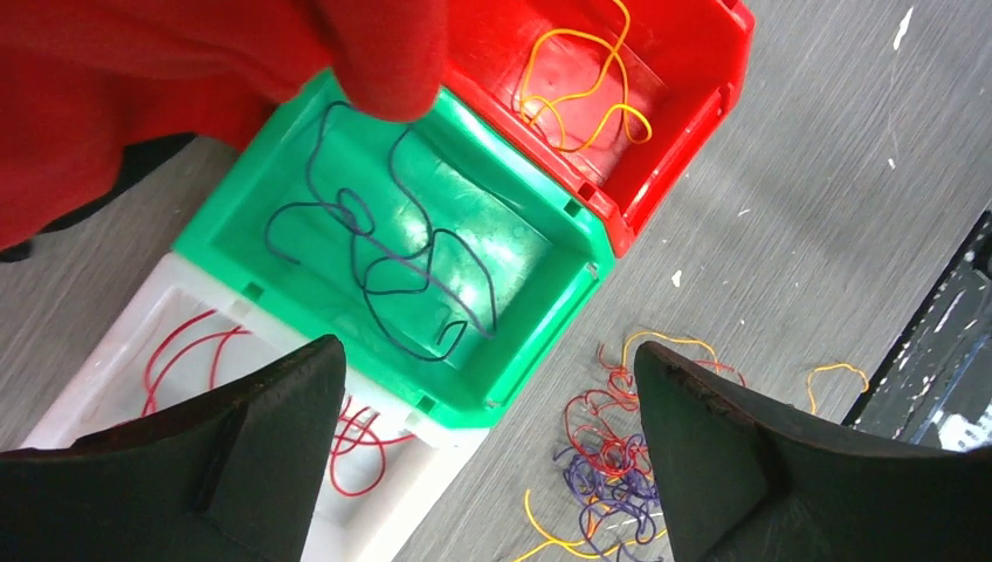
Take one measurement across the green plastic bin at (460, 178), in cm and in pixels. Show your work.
True span ≈ 17.8 cm
Edges: (260, 132), (549, 349)
Span in the image = √((549 − 260)² + (349 − 132)²) = 361 px
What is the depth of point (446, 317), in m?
0.30
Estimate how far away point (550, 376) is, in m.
0.33
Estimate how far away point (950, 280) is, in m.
0.39
